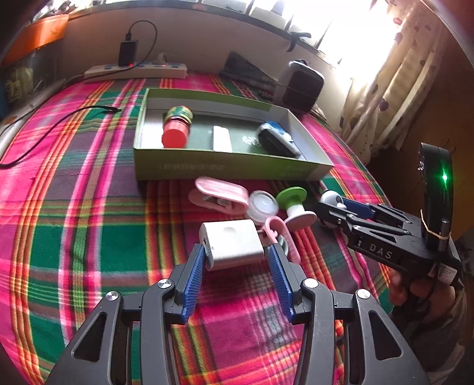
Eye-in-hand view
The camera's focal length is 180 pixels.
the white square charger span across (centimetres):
3.9
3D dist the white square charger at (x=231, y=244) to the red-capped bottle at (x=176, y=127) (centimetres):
12.3
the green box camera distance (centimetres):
17.1
